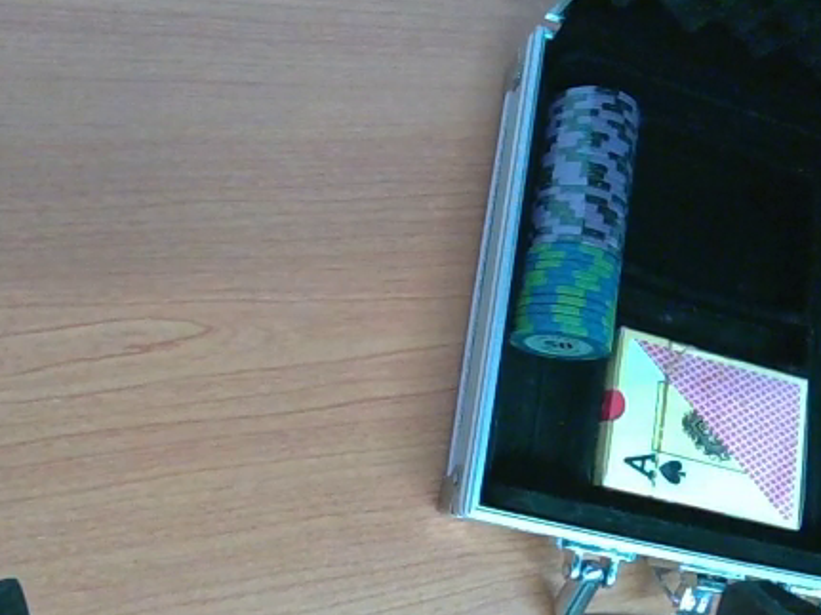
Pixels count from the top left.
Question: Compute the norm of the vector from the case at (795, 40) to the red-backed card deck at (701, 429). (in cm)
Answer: 17.0 cm.

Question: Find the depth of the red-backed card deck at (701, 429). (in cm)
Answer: 29.8 cm.

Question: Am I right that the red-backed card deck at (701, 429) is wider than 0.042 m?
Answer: Yes.

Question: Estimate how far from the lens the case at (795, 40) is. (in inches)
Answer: 12.3 in.

